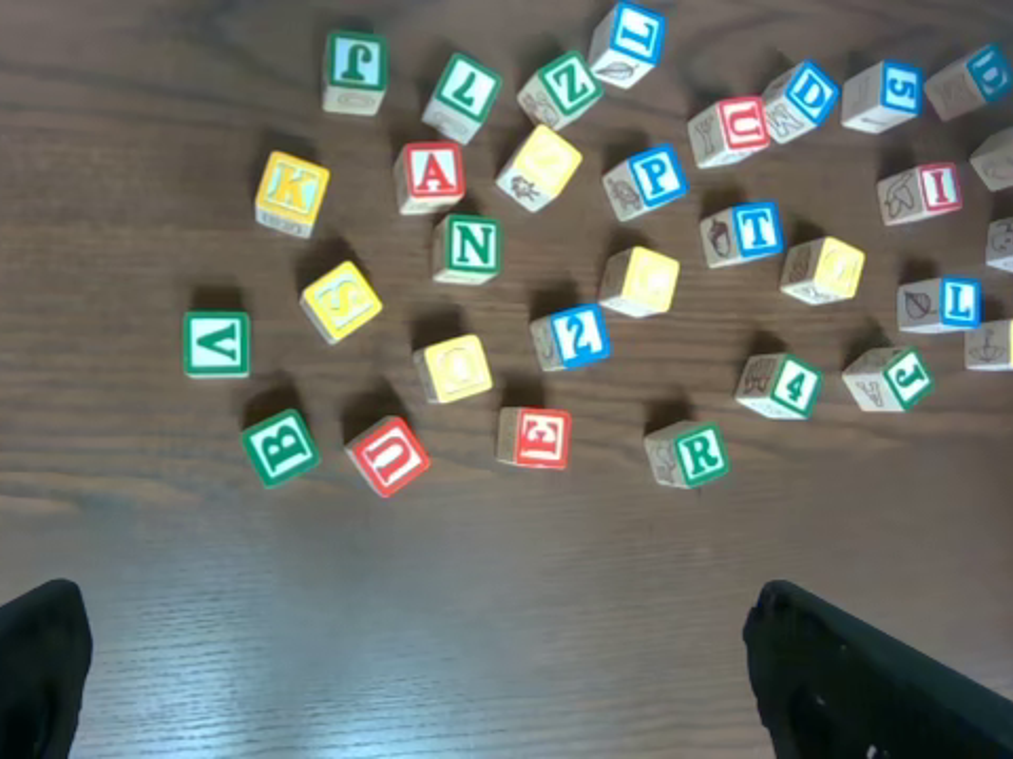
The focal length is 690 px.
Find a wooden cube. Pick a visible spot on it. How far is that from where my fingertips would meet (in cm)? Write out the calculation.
Where the fingertips would meet: pixel (405, 622), depth ≈ 9.5 cm
Wooden cube: pixel (292, 188), depth ≈ 33.8 cm
Ahead = object depth - fingertip depth = 33.8 - 9.5 = 24.3 cm
Right of the fingertips ≈ -5.8 cm
Down from the fingertips ≈ -12.8 cm
Total distance = √(ahead² + right² + down²) = √(24.3² + (-5.8)² + (-12.8)²) = 28.1 cm
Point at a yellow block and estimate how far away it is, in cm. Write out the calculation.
Position in the image: (338, 298)
Edges: (314, 319), (369, 283)
Apparent size = √((369 - 314)² + (319 - 283)²) = 66 px
Actual size ≈ 3.3 cm
Distance = focal length · actual size / apparent size = 690 · 3.3 / 66 = 34.5 cm
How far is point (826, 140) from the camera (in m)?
0.443
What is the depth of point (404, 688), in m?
0.369
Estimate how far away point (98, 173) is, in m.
0.347
